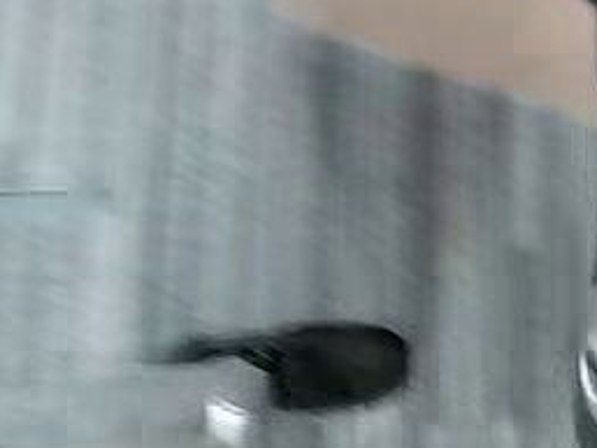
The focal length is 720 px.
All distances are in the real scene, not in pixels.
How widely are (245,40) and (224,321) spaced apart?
0.231 meters

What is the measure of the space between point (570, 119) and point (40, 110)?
1.441 ft

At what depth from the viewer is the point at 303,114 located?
62.2 cm

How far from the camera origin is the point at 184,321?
62.0 cm

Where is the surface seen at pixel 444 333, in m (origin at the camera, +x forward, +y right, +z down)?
(0.608, 0.122, 0.091)

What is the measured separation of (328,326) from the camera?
24.21 inches

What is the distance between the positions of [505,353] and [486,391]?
0.033 meters

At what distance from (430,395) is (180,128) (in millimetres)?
299

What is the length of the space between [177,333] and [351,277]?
0.459ft

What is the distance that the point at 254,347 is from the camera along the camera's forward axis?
620 millimetres

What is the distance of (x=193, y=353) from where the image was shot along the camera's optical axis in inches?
24.46

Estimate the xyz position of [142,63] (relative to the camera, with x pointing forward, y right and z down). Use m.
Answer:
(0.632, -0.125, -0.134)

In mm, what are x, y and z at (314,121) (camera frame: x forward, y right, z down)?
(621, 14, -87)

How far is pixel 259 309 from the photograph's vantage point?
0.617 meters

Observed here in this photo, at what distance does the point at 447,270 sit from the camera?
61.0cm

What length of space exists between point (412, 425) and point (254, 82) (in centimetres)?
31.1

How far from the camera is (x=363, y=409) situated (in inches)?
24.03

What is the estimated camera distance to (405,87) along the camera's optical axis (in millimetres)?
618
